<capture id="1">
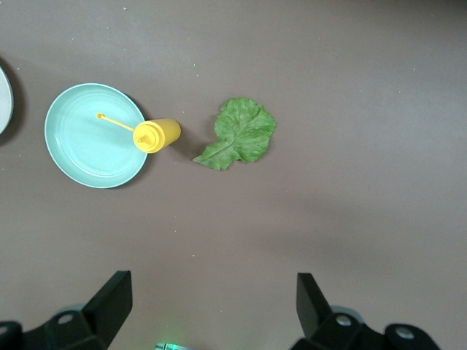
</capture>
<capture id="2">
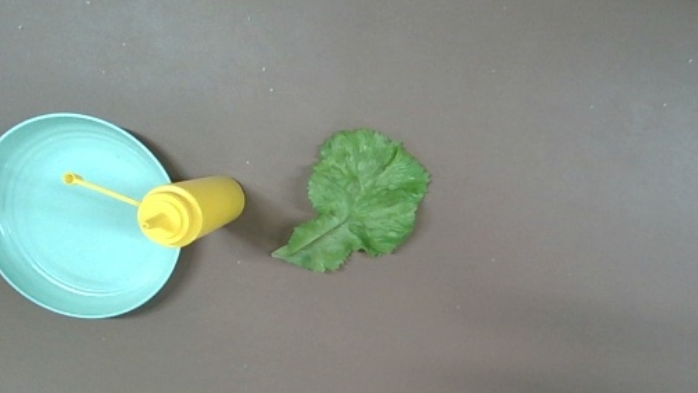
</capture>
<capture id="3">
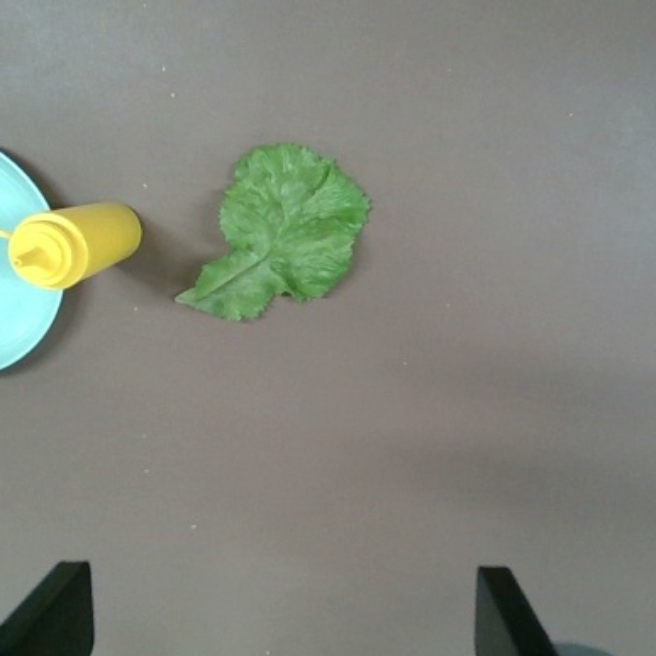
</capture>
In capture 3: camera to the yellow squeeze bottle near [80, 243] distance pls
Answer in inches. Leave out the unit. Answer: 15.7
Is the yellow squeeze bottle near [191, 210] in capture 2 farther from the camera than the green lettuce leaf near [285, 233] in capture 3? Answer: no
